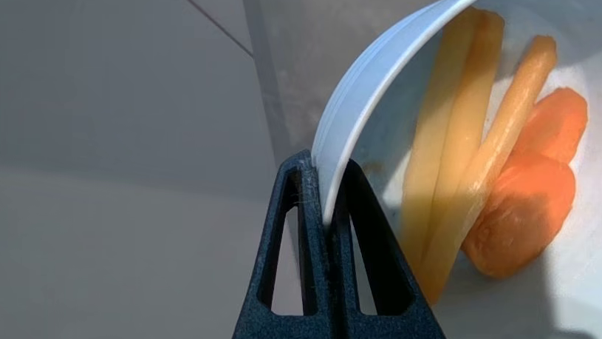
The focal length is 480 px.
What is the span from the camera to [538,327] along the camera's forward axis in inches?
6.82

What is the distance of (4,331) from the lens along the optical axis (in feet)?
0.588

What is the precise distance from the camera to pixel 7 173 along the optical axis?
0.199m

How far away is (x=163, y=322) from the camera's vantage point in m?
0.270

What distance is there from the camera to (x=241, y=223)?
0.394 metres

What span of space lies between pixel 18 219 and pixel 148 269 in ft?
0.288

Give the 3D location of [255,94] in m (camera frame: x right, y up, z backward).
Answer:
(-0.047, 0.077, -0.499)

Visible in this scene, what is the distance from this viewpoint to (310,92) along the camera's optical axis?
0.604 meters

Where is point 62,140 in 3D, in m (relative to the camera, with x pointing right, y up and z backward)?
(-0.119, 0.014, -0.234)

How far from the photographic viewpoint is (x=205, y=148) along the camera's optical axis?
37.0 centimetres

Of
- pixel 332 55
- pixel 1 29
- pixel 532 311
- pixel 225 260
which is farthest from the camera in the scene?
pixel 332 55

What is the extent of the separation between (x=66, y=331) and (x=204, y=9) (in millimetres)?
319

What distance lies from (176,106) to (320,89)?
0.285 m

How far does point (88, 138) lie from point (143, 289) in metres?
0.088

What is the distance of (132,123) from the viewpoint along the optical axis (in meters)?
0.291

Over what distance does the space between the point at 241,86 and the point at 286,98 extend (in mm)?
151

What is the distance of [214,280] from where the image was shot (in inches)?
13.10

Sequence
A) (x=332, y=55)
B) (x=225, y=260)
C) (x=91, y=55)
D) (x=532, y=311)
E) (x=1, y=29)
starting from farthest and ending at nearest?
(x=332, y=55), (x=225, y=260), (x=91, y=55), (x=1, y=29), (x=532, y=311)

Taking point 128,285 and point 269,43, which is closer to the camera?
point 128,285

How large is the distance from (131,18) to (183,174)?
11.0cm

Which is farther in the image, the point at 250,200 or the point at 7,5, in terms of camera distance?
the point at 250,200

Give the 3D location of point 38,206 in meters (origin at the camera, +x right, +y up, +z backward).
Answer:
(-0.119, -0.016, -0.209)

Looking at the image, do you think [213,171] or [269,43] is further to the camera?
[269,43]
